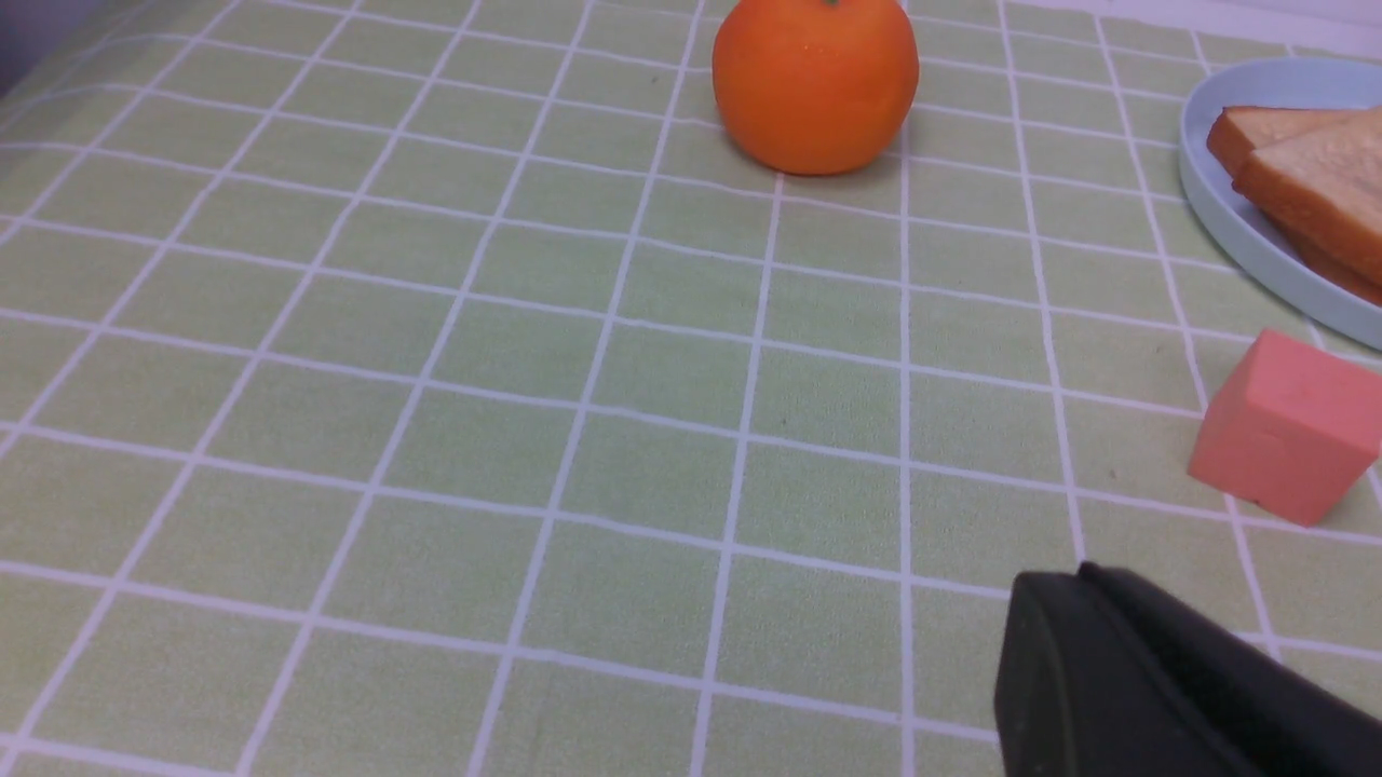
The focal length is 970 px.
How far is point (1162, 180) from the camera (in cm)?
39.4
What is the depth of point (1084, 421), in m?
0.30
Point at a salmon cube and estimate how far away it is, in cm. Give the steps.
Position in the image: (1285, 425)
Endpoints: (1260, 506), (1329, 353)
Span in the image = sqrt((1329 - 1260)^2 + (506 - 353)^2) = 168 px
Physical span: about 4.8 cm
Depth = focal length * physical span / span in the image = 970 * 4.8 / 168 = 27.7 cm
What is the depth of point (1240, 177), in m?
0.36
